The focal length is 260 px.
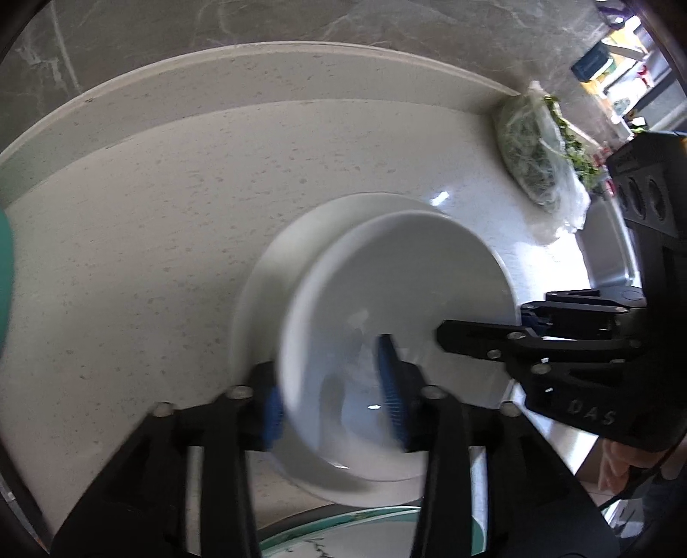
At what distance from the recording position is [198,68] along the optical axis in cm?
14.4

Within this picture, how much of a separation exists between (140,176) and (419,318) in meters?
0.250

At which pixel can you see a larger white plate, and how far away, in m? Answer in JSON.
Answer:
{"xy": [275, 258], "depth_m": 0.117}

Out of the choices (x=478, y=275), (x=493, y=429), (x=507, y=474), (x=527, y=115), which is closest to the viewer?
(x=507, y=474)

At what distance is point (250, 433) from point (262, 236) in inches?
6.11

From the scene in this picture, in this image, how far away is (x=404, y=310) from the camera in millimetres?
146

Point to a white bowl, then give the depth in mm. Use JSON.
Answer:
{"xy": [386, 301], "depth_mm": 141}

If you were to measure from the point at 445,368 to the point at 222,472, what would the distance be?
139 mm

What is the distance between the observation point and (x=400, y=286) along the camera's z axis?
0.459 ft

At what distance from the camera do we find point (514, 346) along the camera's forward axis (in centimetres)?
10.5

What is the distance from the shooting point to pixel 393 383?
0.090m

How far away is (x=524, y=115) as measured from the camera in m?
0.250

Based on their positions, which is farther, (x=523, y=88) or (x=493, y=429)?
(x=523, y=88)

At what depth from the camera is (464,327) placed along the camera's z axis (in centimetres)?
13.6

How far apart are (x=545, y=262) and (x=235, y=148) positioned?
435 mm

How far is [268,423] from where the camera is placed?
73 mm

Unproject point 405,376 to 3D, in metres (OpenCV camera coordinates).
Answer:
(0.025, 0.036, 0.091)

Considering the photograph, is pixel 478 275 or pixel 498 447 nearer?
pixel 498 447

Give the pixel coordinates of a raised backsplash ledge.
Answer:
(257, 77)

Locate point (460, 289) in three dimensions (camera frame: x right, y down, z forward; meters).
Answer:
(0.072, 0.007, 0.142)
